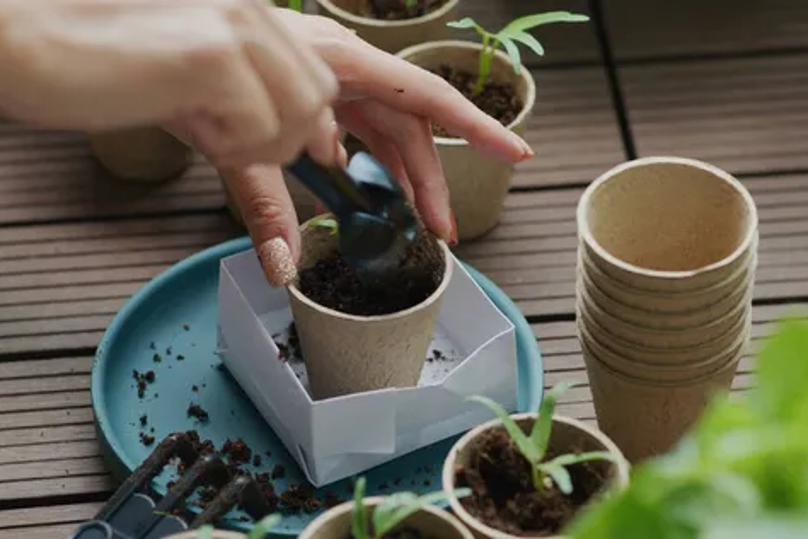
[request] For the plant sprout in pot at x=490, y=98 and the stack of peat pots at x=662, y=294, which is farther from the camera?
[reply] the plant sprout in pot
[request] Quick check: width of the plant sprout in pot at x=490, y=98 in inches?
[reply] 2.9 in
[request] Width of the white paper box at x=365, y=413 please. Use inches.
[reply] 4.2 in
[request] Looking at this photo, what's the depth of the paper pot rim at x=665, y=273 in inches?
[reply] 36.3 in
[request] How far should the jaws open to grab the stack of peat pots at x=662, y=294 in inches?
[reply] 3.0 in
